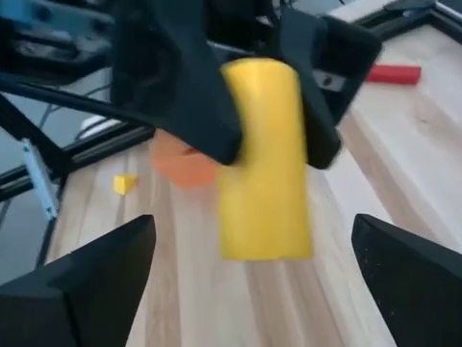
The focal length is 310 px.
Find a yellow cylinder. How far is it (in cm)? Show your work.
Location: (265, 158)
Endpoints: (256, 59), (266, 259)
Apparent span = √((266 − 256)² + (259 − 59)²) = 200 px
True span ≈ 5.9 cm
Distance = focal length × true span ÷ apparent span = 310 × 5.9 ÷ 200 = 9.1 cm
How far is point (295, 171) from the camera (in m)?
0.091
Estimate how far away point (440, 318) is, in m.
0.068
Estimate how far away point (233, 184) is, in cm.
9.0
